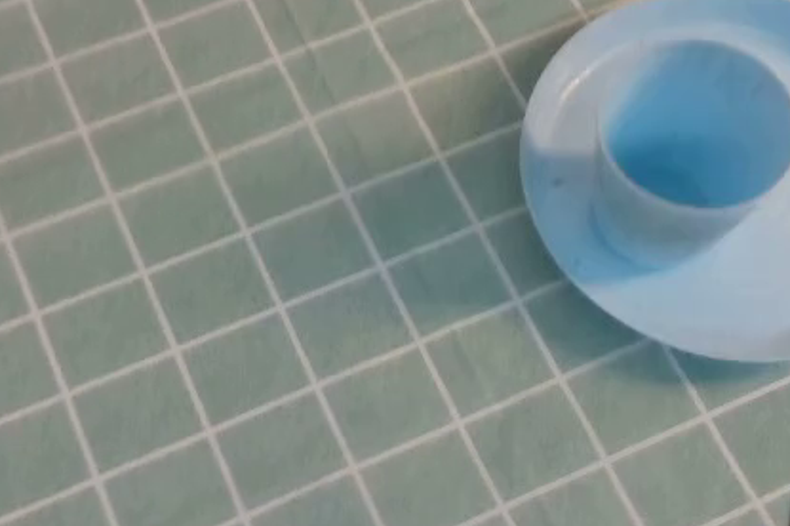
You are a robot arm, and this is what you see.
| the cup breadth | 4 inches |
